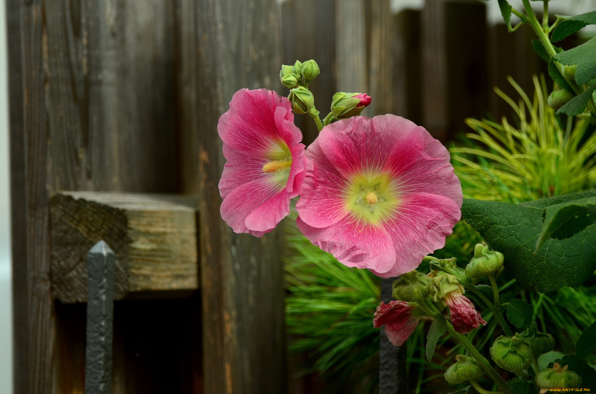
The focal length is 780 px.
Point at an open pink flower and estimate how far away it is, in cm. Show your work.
Pixel: (378, 193)
Opposite edges: (307, 149), (446, 235)
Apparent size = sqrt((446 - 307)^2 + (235 - 149)^2) = 163 px
True size ≈ 9.5 cm
Depth = focal length * true size / apparent size = 780 * 9.5 / 163 = 45.5 cm
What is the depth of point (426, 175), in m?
0.45
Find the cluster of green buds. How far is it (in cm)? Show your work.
Pixel: (300, 84)
Opposite edges: (297, 60), (301, 113)
Apparent size = sqrt((301 - 297)^2 + (113 - 60)^2) = 53 px
True size ≈ 3.2 cm
Depth = focal length * true size / apparent size = 780 * 3.2 / 53 = 47.1 cm
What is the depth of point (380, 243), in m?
0.43
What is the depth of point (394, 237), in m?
0.44
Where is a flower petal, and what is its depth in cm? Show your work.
Pixel: (362, 141)
Opposite edges: (325, 153), (416, 126)
Apparent size = sqrt((416 - 325)^2 + (153 - 126)^2) = 95 px
True size ≈ 5.5 cm
Depth = focal length * true size / apparent size = 780 * 5.5 / 95 = 45.2 cm
